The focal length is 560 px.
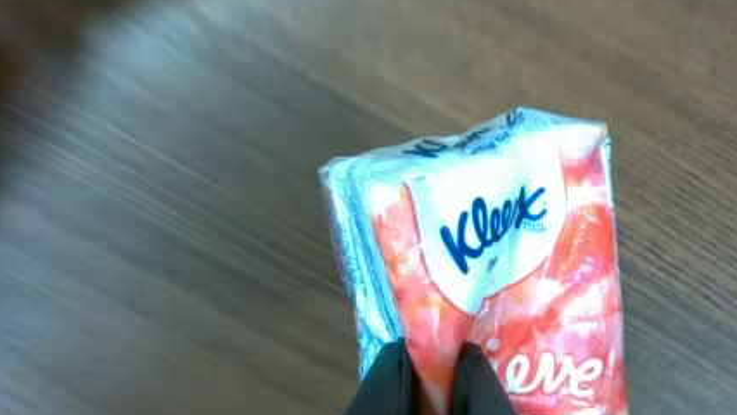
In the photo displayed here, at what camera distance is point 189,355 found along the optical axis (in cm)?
18.5

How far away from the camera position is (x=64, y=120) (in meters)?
0.186

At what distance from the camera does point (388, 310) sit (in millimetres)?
90

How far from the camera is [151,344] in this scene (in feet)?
0.609

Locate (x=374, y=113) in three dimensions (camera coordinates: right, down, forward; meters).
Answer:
(0.002, -0.031, 0.184)

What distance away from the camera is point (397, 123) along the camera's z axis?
184 millimetres

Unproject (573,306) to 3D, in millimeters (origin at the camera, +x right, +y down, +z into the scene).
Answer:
(37, 18, 99)

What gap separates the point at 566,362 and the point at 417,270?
0.037 m

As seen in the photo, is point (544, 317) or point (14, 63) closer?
point (544, 317)

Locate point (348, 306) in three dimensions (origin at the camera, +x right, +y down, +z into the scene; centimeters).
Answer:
(-0.6, 3.1, 18.4)

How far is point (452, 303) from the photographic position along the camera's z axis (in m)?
0.086

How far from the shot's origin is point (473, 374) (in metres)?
0.079

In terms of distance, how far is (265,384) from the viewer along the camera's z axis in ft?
0.605

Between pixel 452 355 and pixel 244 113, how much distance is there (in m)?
0.124

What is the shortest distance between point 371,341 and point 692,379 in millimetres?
138

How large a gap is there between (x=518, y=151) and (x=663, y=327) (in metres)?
0.124

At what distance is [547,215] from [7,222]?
0.552ft

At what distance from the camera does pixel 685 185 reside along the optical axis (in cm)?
18.1

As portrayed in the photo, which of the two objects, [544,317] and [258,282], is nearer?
[544,317]

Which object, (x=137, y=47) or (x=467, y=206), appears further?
(x=137, y=47)

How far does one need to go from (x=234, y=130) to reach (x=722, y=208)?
0.166 m
